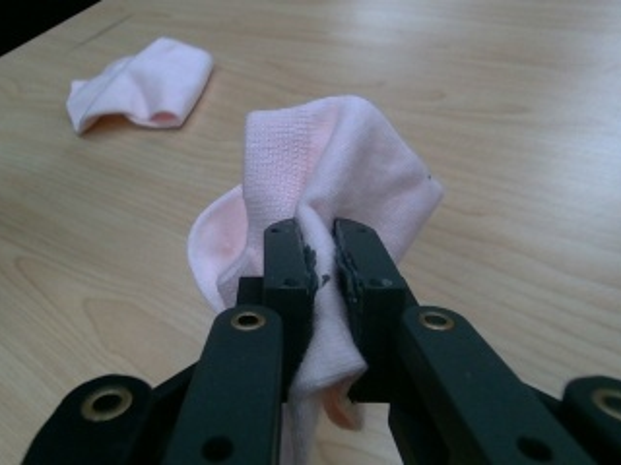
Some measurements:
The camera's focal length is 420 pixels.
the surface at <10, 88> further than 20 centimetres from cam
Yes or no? Yes.
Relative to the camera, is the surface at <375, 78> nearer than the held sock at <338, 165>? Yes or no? No.
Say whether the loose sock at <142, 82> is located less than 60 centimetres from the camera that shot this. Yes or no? Yes.
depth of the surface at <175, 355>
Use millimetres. 173 millimetres.
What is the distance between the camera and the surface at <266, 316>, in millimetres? 64 millimetres.
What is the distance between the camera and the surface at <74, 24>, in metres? 0.436 metres.
